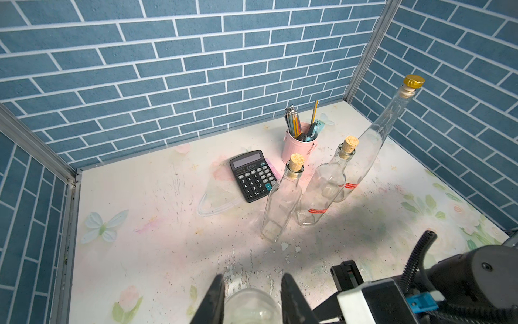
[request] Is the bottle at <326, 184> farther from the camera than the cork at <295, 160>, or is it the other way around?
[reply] The bottle
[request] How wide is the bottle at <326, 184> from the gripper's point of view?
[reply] 64 mm
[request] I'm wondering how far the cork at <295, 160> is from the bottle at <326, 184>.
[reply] 130 mm
